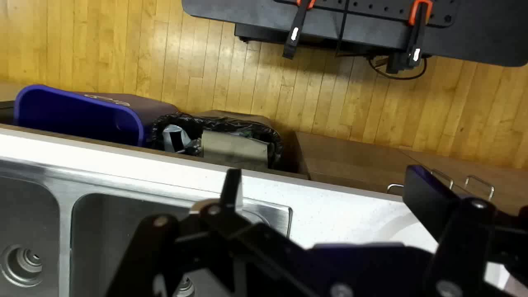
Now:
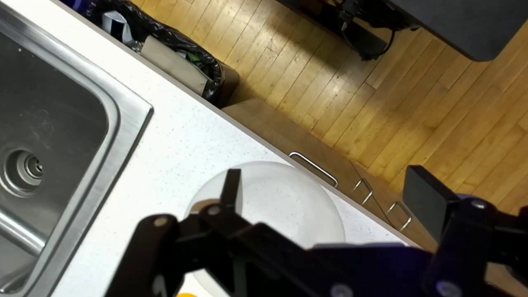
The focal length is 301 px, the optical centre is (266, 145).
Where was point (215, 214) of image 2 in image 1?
on the gripper
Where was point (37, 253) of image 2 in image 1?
out of view
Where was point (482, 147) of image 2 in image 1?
[503, 85]
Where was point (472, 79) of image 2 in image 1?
hidden
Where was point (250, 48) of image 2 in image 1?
[268, 92]
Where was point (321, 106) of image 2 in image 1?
[349, 113]
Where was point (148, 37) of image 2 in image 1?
[203, 132]
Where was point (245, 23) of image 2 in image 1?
[254, 73]
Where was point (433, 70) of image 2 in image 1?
hidden
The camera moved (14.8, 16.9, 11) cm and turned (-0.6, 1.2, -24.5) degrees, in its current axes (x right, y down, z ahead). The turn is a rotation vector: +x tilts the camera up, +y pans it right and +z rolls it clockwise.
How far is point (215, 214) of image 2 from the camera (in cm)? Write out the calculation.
Match in image 1: it moves with the camera, so can't triangulate
Depth by eye ~ 11.0 cm
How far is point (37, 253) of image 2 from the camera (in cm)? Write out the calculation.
Match in image 1: out of view, so can't triangulate
Depth by eye ~ 62.4 cm
